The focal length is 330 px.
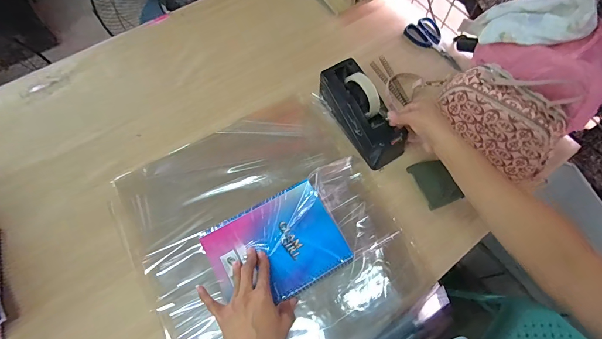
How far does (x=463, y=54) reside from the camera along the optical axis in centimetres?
76.9

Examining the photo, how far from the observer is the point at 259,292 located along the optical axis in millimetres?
451

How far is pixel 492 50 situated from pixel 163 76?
69.9 cm

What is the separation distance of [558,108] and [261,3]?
0.70 m

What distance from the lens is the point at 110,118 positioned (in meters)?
0.71

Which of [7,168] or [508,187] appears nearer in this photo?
[508,187]

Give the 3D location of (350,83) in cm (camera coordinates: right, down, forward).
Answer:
(9.5, -16.3, 61.0)

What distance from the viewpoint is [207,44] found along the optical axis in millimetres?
785

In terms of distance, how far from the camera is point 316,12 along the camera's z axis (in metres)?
0.81

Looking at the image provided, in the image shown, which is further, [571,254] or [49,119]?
[49,119]

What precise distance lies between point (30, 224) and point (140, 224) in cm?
18.6

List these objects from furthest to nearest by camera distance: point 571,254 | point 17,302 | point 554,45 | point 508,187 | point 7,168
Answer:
1. point 7,168
2. point 17,302
3. point 554,45
4. point 508,187
5. point 571,254

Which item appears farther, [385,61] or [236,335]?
[385,61]

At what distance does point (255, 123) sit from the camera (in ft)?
2.30

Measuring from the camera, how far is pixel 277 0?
832mm

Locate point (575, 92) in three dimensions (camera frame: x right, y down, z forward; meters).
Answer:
(0.473, -0.133, 0.524)

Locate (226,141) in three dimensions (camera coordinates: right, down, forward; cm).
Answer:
(-15.2, -5.7, 68.7)

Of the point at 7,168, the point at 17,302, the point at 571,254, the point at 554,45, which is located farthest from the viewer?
the point at 7,168

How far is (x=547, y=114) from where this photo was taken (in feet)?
1.65

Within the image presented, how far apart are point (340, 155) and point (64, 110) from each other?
57.8 cm

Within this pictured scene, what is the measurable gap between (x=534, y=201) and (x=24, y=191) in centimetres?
83.2

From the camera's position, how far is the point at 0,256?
1.974 feet

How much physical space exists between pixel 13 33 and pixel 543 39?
8.183 feet
